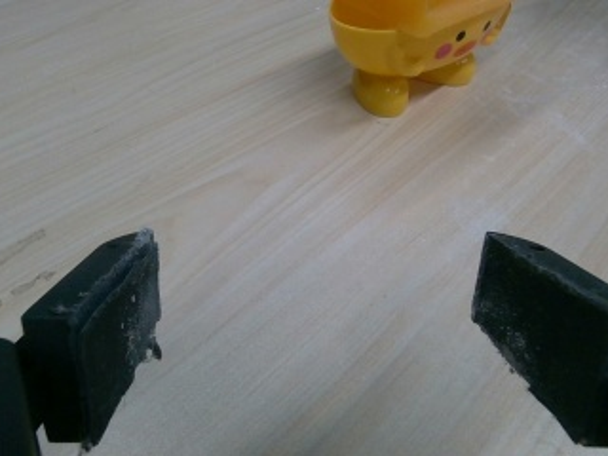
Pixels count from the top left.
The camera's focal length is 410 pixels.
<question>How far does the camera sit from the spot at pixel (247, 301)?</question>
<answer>18.0 centimetres.</answer>
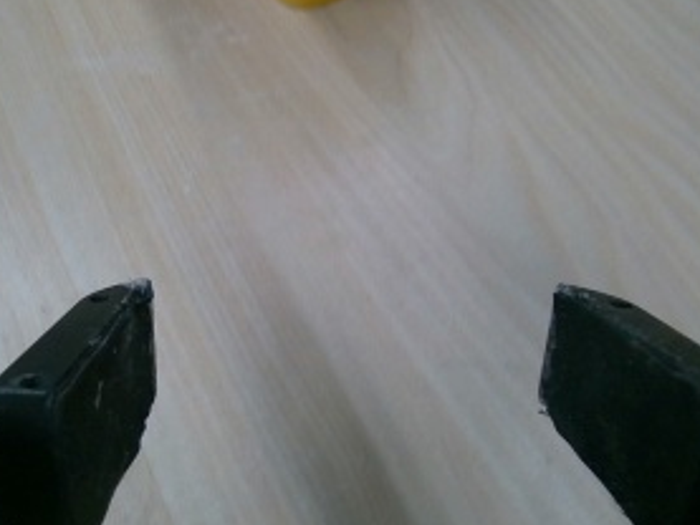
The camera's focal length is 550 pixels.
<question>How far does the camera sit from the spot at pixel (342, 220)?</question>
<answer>18.0 centimetres.</answer>
